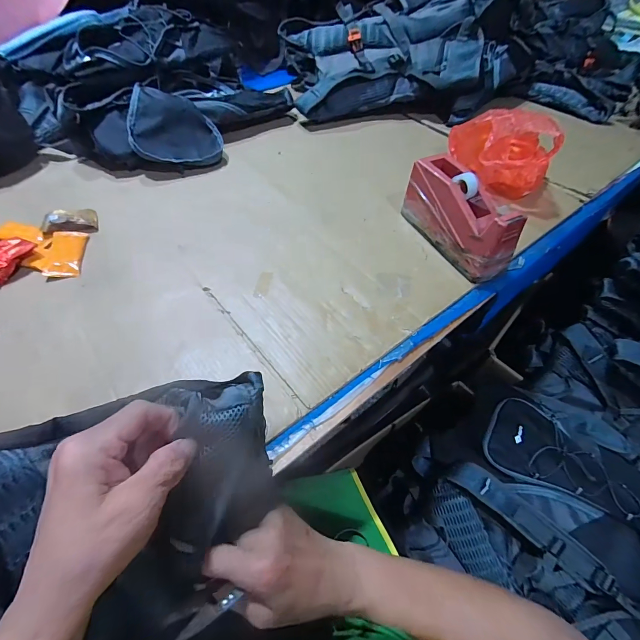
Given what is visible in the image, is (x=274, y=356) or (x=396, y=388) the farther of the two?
(x=396, y=388)

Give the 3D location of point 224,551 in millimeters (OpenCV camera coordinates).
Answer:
(-66, 161, 234)

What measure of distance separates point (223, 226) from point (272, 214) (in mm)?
92

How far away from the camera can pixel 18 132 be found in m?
0.692

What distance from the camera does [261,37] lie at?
1.087 m

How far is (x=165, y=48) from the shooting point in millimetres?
804

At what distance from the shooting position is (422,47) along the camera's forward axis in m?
0.854

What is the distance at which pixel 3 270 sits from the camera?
49.9 centimetres

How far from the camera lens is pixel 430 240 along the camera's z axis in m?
0.587

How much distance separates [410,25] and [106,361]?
3.377ft

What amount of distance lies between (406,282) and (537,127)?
363 mm

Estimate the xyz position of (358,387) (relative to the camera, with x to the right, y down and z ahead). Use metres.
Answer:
(0.048, 0.085, 0.423)

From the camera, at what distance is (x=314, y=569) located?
0.249 meters

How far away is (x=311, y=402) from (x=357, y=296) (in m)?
0.183

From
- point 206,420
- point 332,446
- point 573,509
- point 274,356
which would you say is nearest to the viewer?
point 206,420

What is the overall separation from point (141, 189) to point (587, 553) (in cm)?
106.5

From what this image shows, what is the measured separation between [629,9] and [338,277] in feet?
7.166

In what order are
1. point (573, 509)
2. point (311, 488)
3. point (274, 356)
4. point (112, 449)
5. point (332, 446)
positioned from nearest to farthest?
point (112, 449) < point (274, 356) < point (311, 488) < point (573, 509) < point (332, 446)

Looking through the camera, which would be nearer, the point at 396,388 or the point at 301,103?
the point at 301,103

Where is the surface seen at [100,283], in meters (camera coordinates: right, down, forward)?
(-0.329, -0.053, 0.516)

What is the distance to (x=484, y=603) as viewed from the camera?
0.911ft

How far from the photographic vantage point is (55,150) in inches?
28.57

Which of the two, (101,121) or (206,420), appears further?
(101,121)
